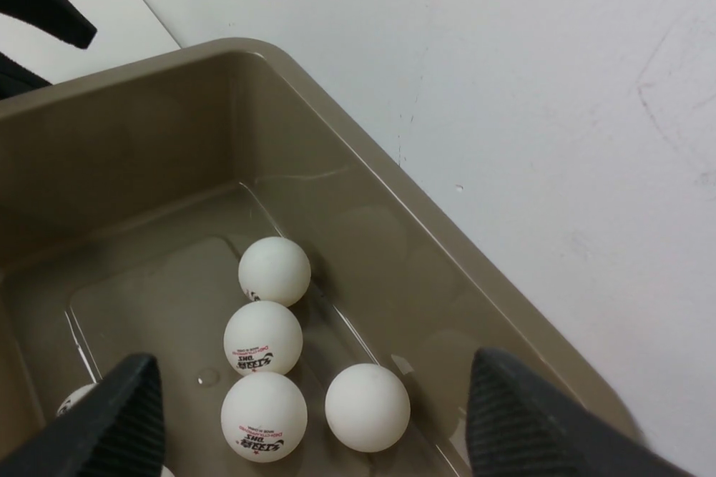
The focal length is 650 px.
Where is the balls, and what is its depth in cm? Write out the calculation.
Position in the image: (263, 416)
Endpoints: (221, 417), (307, 417)
Size in the image = 307 - 221 = 86 px
Real size ≈ 3.9 cm
Depth = focal length · real size / size in the image = 650 · 3.9 / 86 = 29.5 cm
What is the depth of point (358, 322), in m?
0.353
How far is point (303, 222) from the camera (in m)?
0.378
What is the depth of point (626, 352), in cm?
23.5
